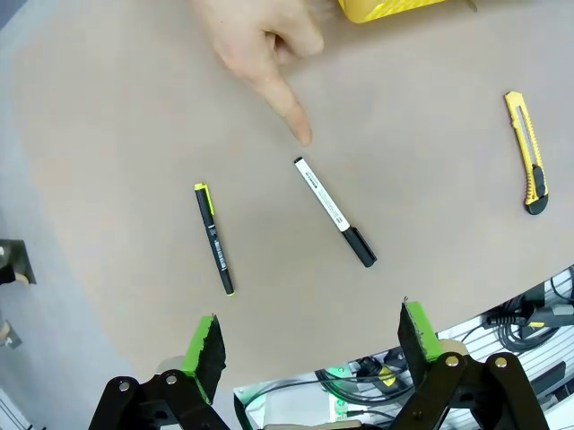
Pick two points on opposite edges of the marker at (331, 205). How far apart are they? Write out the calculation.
Actual span ≈ 13.7 cm
Opposite edges: (298, 157), (372, 264)
Span in the image = √((372 - 298)² + (264 - 157)²) = 130 px
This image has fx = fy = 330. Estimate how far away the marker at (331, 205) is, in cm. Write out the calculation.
Distance = focal length · actual span / span in the image = 330 · 13.7 / 130 = 34.8 cm
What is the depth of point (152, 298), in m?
0.390
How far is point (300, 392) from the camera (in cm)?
54.6
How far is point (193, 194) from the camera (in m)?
0.344
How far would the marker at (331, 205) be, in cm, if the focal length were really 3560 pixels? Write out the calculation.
Distance = focal length · actual span / span in the image = 3560 · 13.7 / 130 = 375.2 cm
